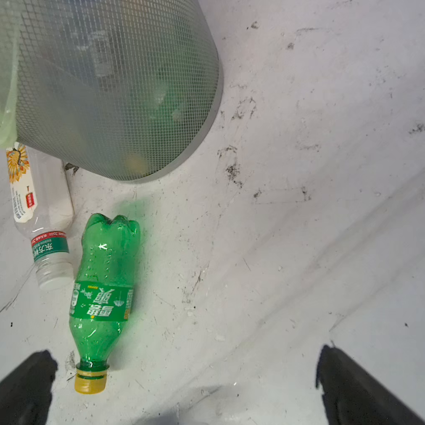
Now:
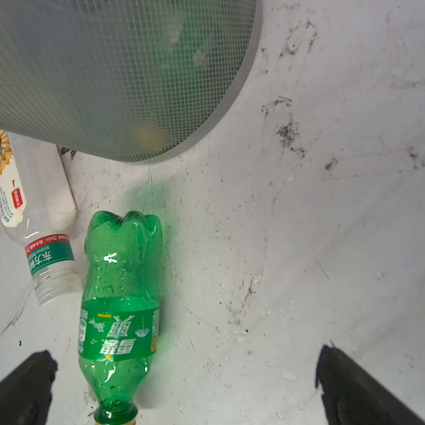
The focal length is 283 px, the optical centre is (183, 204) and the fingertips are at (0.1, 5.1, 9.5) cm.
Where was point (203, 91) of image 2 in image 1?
[178, 136]
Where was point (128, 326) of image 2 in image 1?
[109, 296]
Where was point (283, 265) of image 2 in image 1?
[222, 260]
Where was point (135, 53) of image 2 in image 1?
[132, 107]
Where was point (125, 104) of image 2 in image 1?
[123, 140]
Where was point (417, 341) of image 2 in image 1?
[298, 310]
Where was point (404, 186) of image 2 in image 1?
[298, 211]
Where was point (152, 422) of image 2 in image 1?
[119, 380]
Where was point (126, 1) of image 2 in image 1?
[128, 75]
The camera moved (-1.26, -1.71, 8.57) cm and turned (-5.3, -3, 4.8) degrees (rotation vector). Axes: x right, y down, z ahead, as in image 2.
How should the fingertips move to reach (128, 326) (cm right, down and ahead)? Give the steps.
Same point in image 1: (109, 296)
Lens distortion: small
Corrected for the turn = (109, 296) rotated by (5.3, 3, -4.8) degrees = (133, 272)
Shift in y = 272 - 326 = -54 px
Pixels from centre = 272 - 204 = 68 px
Depth = (focal length * move down - pixels from centre * move ahead) / shift = (283 * (-1.71) - 68 * 8.57) / (-54) = (-483.93 - 582.76) / (-54) = -1066.69 / (-54) = 19.8 cm
Right of the camera ≈ -3.8 cm
Down from the camera ≈ 7.9 cm
Offset = (right, down, depth) - fingertips = (-3.8, 7.9, 19.8) - (0.1, 5.1, 9.5) = (-3.9, 2.8, 10.3) cm
Would the fingertips close on that exact spot? no
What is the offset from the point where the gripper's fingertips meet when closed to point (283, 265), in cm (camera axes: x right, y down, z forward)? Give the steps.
Same point in image 1: (222, 260)
Lens distortion: small
Corrected for the turn = (222, 260) rotated by (5.3, 3, -4.8) degrees = (240, 230)
Shift in x = 240 - 283 = -43 px
Pixels from centre = 240 - 183 = 57 px
Depth = (focal length * move right - pixels from centre * move ahead) / shift = (283 * (-1.26) - 57 * 8.57) / (-43) = (-356.58 - 488.49) / (-43) = -845.07 / (-43) = 19.7 cm
Right of the camera ≈ 7.0 cm
Down from the camera ≈ 3.9 cm
Offset = (right, down, depth) - fingertips = (7.0, 3.9, 19.7) - (0.1, 5.1, 9.5) = (6.9, -1.2, 10.2) cm
Would the fingertips close on that exact spot? no
